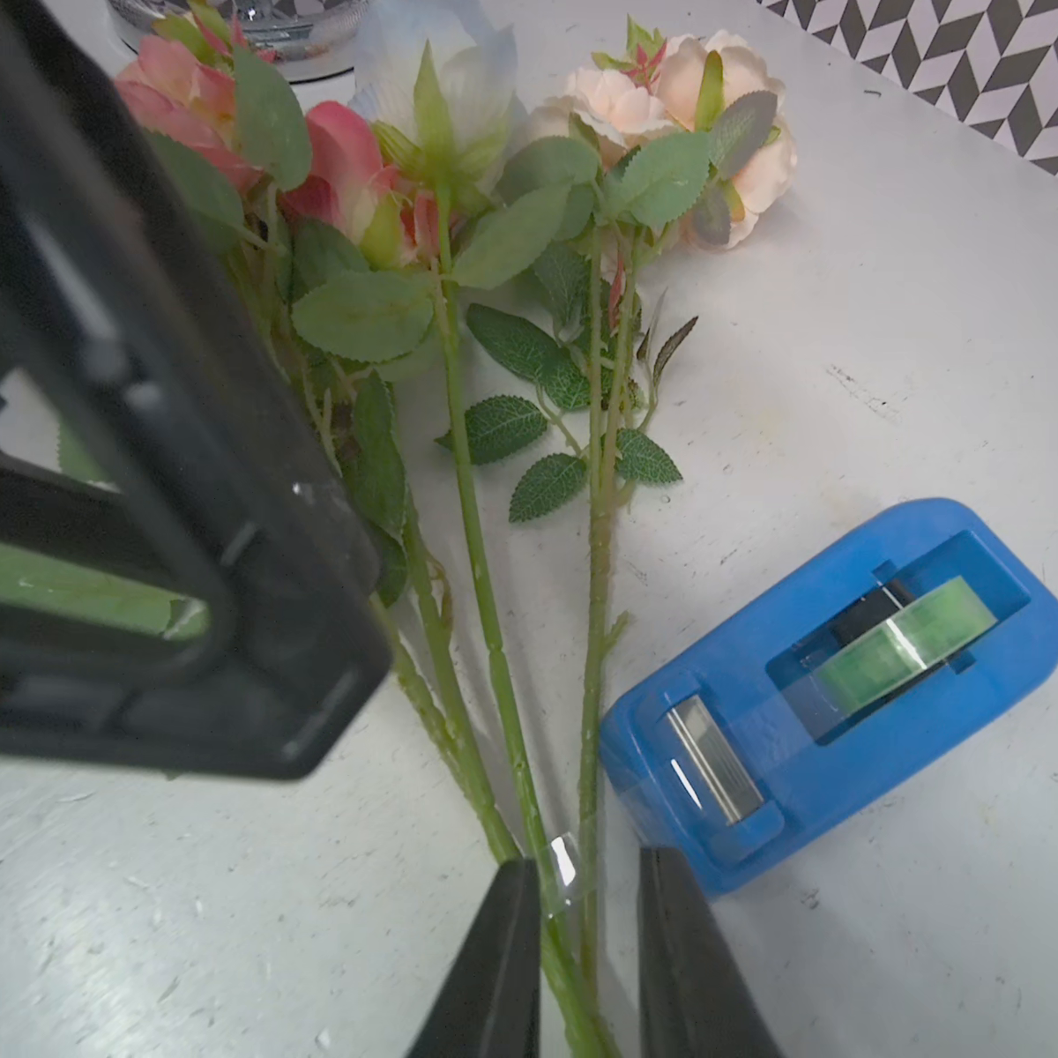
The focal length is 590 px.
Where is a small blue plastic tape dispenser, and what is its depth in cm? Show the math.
Location: (912, 633)
Opposite edges: (636, 823), (1018, 559)
Size in pixels = √((1018 − 636)² + (823 − 559)²) = 464 px
True size ≈ 12.0 cm
Depth = focal length × true size / size in pixels = 590 × 12.0 / 464 = 15.3 cm
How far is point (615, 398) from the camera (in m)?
0.225
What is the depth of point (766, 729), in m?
0.145
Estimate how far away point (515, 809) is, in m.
0.159
